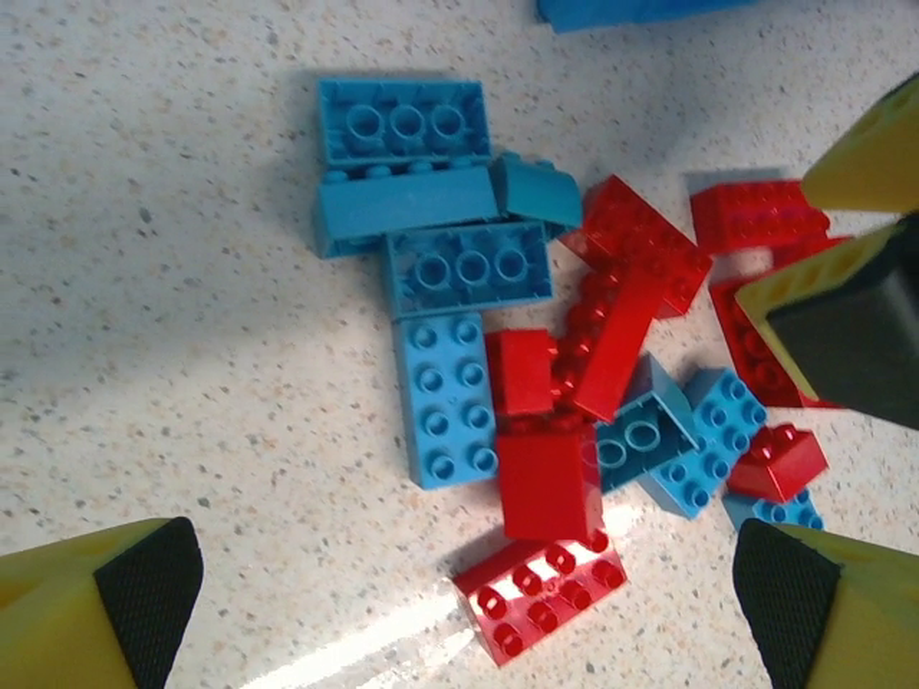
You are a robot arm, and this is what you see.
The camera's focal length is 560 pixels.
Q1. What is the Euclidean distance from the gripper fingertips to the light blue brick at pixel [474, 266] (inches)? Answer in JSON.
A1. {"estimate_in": 5}

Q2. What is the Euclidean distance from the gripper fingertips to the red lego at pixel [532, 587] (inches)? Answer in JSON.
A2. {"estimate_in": 5}

